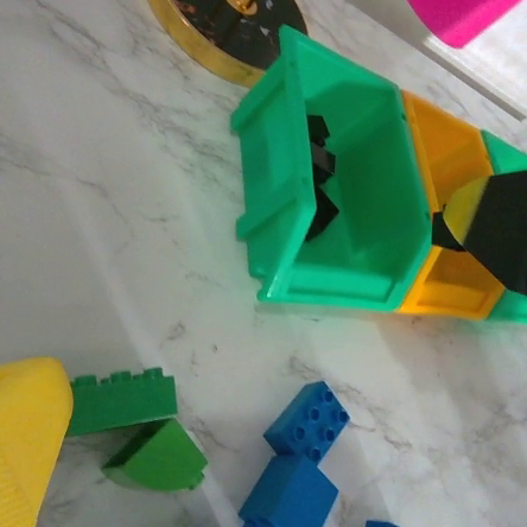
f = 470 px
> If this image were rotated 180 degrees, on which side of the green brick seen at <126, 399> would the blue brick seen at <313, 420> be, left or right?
left
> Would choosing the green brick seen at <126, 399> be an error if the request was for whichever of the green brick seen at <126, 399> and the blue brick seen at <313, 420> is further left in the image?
no
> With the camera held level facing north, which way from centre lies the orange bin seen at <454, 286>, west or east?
east
